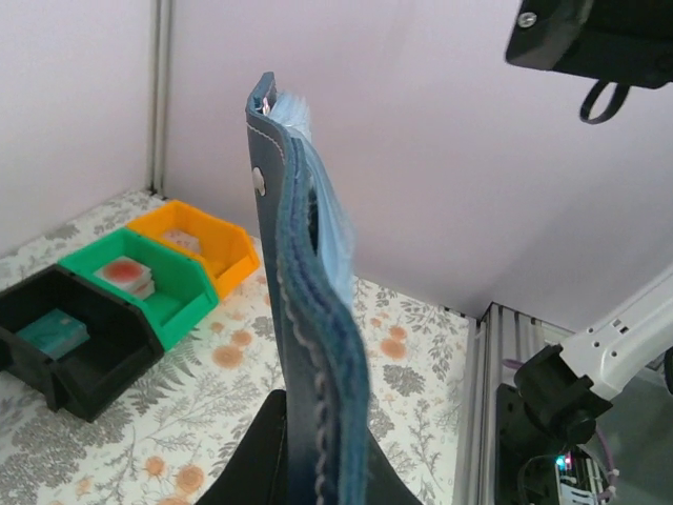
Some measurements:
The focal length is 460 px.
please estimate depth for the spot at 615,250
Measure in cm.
About 76.2 cm.
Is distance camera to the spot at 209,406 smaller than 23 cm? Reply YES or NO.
NO.
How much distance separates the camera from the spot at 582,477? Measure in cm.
About 59.0 cm.
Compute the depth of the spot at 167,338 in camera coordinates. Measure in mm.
About 558 mm.
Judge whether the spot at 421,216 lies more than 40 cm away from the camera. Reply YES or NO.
YES.
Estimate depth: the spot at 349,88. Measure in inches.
About 29.9 in.
